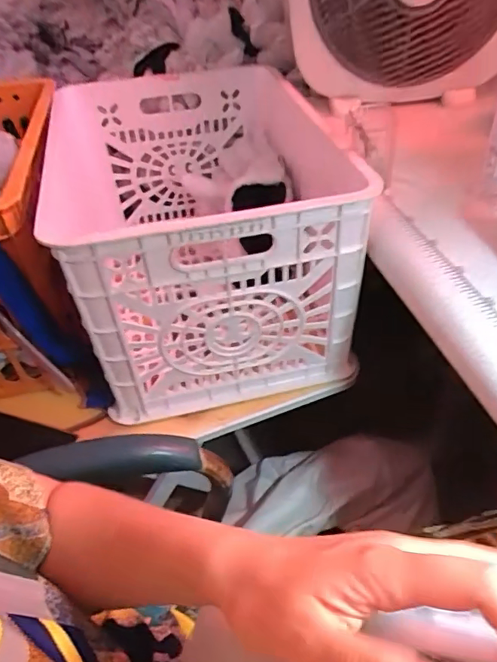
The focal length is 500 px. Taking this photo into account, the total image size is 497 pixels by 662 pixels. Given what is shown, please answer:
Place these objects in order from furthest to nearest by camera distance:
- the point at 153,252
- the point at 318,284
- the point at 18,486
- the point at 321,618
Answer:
the point at 318,284 → the point at 153,252 → the point at 18,486 → the point at 321,618

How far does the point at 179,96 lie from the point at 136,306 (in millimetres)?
453

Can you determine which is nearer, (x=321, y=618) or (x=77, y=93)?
(x=321, y=618)

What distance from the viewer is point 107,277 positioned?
0.499 metres

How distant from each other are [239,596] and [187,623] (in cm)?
23.1

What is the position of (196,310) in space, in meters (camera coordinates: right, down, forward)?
(-0.058, -0.022, 0.561)

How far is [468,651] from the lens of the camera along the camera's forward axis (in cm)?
18.7

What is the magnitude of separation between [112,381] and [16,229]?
0.196 metres

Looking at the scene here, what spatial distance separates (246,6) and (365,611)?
3.188ft

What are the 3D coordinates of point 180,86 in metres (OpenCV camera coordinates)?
(-0.106, -0.382, 0.821)

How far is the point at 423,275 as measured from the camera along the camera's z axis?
0.496m

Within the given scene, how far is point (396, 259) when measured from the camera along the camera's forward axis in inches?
21.69

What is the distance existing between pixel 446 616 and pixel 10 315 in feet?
1.832

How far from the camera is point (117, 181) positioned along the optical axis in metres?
0.902

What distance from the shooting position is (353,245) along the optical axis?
550 millimetres

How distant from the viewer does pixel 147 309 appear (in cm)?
54.6

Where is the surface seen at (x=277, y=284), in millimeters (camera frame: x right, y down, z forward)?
(32, -51, 560)

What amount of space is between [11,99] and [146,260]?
0.517m

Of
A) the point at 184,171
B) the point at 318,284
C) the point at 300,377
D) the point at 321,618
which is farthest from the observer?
the point at 184,171

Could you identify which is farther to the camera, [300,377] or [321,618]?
[300,377]

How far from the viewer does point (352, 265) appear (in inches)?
22.41

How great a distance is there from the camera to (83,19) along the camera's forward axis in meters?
1.420

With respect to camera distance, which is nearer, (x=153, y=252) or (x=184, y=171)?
(x=153, y=252)
